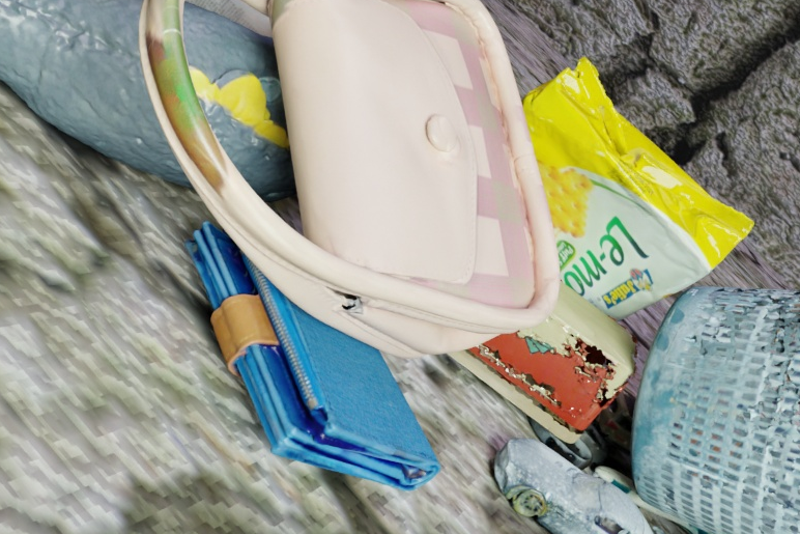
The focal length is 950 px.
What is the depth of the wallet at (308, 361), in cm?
45.2
